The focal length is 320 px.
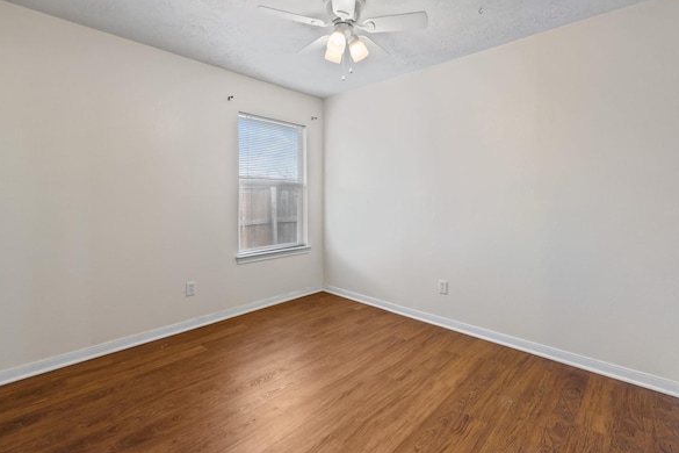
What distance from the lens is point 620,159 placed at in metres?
2.03

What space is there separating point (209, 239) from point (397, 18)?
247 cm

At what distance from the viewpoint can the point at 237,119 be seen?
3213 mm

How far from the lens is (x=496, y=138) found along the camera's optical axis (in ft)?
8.50

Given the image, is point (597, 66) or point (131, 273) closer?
point (597, 66)

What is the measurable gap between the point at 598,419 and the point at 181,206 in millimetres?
3333

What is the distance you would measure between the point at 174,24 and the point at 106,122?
2.98 feet

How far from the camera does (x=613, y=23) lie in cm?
202

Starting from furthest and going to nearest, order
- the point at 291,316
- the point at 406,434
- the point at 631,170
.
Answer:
the point at 291,316 → the point at 631,170 → the point at 406,434

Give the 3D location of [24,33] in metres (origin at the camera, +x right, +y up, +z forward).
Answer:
(-2.08, 1.29, 2.13)

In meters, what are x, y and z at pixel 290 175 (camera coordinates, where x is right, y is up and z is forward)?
(-0.58, 0.61, 3.81)

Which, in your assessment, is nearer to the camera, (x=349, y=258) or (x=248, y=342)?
(x=248, y=342)

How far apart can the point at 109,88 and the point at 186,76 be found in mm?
626

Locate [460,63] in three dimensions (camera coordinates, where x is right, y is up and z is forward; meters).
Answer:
(1.08, 1.46, 2.75)

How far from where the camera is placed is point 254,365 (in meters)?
2.35

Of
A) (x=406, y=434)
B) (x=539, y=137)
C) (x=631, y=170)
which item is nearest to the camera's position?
(x=406, y=434)

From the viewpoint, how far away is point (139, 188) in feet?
8.72

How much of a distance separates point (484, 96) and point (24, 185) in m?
3.48

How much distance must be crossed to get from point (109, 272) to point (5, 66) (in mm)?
1510

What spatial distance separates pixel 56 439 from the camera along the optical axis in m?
1.65

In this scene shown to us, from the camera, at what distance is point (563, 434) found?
163 cm

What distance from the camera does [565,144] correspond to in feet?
7.36

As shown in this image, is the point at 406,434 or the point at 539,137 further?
the point at 539,137
